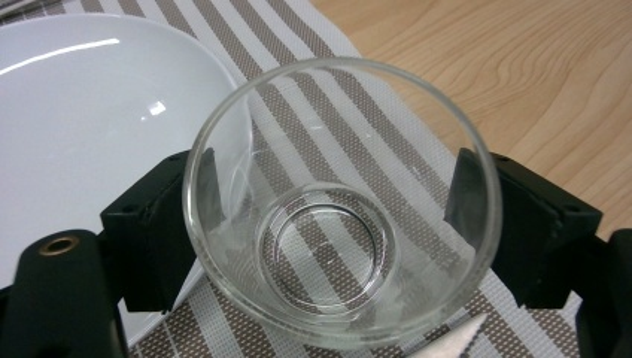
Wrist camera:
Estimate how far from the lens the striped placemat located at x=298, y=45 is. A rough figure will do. I'd say 21 centimeters.
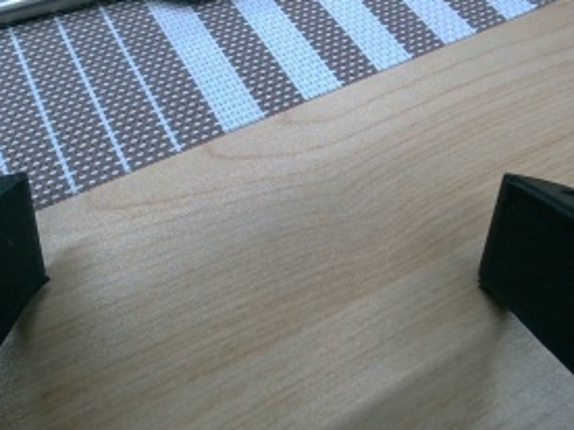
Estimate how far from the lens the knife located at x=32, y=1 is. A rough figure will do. I'd say 12 centimeters.
